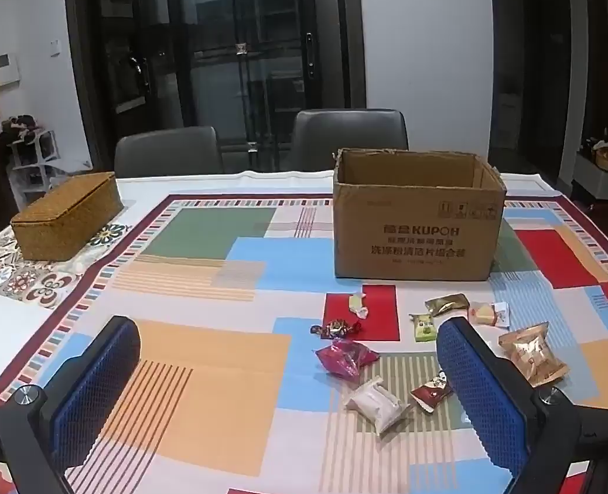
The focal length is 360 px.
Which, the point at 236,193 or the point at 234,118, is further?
the point at 234,118

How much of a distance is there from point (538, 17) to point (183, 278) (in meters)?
3.653

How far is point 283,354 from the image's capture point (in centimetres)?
41.0

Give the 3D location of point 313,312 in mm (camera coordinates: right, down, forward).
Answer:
(12, 87, 471)

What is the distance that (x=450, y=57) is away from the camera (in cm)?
131.1

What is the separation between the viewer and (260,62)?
5.099ft

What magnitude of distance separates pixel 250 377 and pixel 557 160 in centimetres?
315.5

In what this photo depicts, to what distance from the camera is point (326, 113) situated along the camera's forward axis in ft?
3.675

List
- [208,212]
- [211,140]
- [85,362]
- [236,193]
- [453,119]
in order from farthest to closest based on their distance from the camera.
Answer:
1. [453,119]
2. [211,140]
3. [236,193]
4. [208,212]
5. [85,362]

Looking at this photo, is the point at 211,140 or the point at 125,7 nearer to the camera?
the point at 211,140

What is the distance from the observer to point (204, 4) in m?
1.416

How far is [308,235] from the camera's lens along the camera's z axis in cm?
64.7

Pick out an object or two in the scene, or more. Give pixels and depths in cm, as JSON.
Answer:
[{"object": "woven basket", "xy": [67, 217], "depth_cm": 60.1}, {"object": "magenta packet", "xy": [342, 356], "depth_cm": 36.0}, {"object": "white packet", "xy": [378, 405], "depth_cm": 31.1}]

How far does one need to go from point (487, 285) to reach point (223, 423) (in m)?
0.400

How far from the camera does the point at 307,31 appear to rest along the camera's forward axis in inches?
56.28

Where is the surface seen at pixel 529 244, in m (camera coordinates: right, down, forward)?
(0.406, 0.004, 0.560)

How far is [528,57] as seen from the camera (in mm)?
2698

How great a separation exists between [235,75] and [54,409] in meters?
1.796
